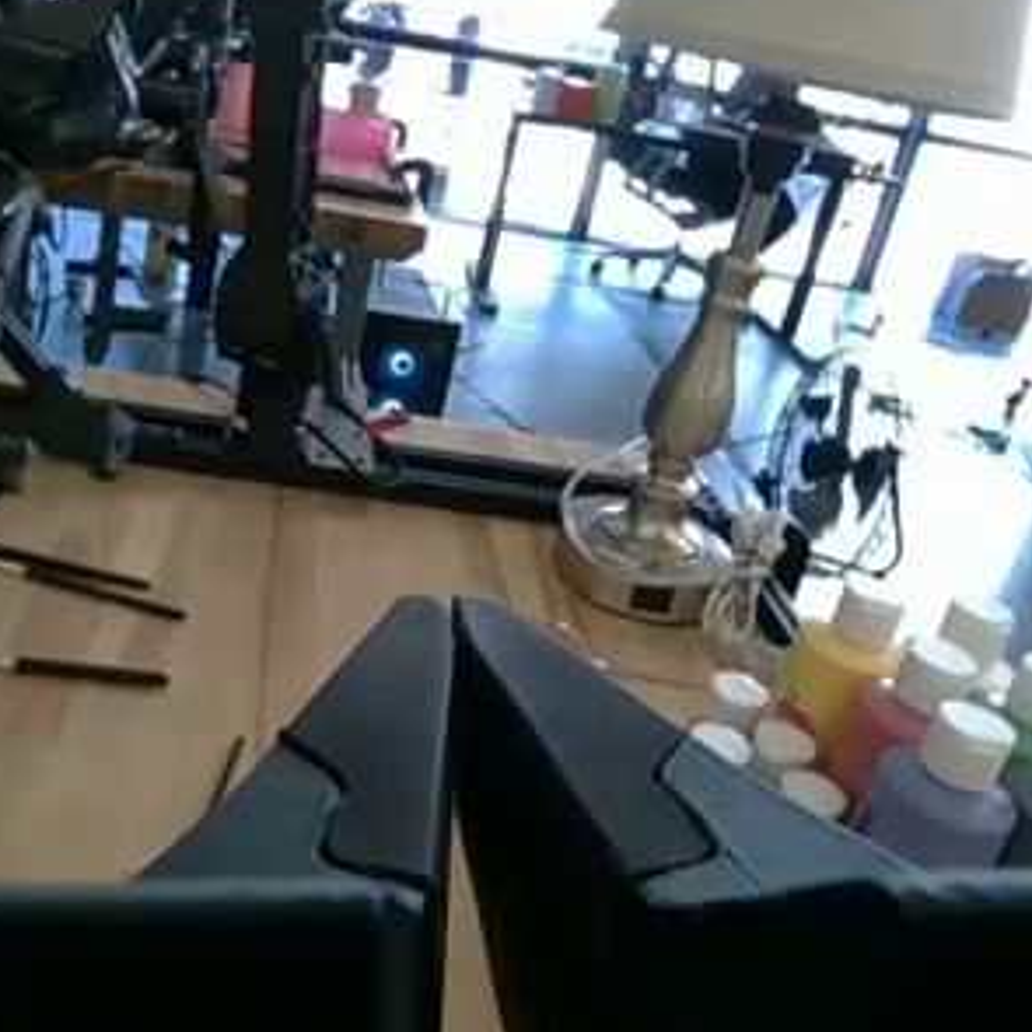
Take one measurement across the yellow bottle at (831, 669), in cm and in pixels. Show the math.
Physical size: about 6.9 cm
Endpoints: (791, 718), (890, 600)
Size in the image = sqrt((890 - 791)^2 + (718 - 600)^2) = 154 px
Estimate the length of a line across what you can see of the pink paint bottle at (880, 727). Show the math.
Physical size: about 7.6 cm
Endpoints: (833, 775), (961, 647)
Size in the image = sqrt((961 - 833)^2 + (775 - 647)^2) = 181 px
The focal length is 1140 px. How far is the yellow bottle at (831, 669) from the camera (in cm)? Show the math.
Depth = focal length * physical size / size in the image = 1140 * 6.9 / 154 = 51.1 cm
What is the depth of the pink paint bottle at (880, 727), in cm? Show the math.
Depth = focal length * physical size / size in the image = 1140 * 7.6 / 181 = 47.9 cm
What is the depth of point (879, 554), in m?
3.037
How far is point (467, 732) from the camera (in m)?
0.089
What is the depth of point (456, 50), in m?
4.128
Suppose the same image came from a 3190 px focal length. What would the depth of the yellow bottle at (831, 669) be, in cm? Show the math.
Depth = focal length * physical size / size in the image = 3190 * 6.9 / 154 = 142.9 cm
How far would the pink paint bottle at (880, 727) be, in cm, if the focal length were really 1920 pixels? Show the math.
Depth = focal length * physical size / size in the image = 1920 * 7.6 / 181 = 80.6 cm
